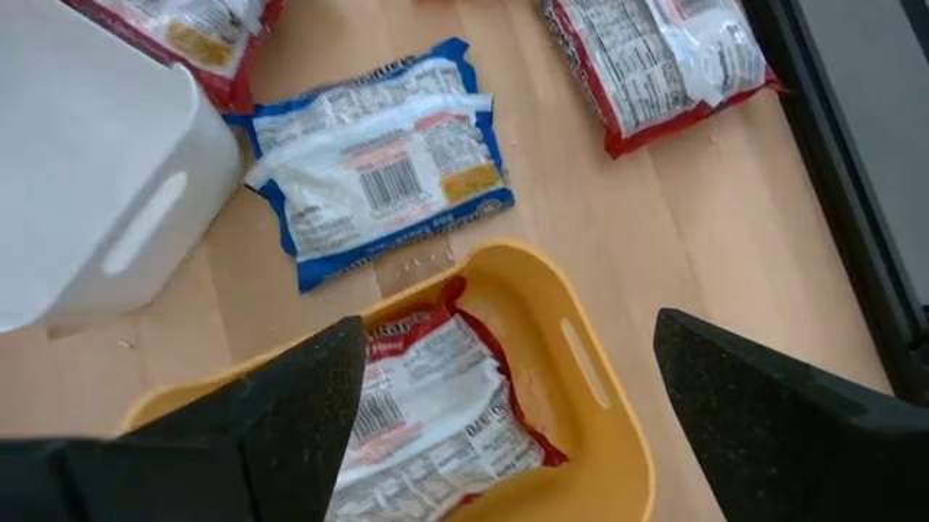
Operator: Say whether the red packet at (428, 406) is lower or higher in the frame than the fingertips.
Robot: lower
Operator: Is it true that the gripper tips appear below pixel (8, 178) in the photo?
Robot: yes
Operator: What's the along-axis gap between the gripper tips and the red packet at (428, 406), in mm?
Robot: 94
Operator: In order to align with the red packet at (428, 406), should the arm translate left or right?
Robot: left
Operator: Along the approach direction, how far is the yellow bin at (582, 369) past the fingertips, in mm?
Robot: 103
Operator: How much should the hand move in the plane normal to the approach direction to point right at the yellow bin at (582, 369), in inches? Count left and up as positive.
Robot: -1.9, -3.0
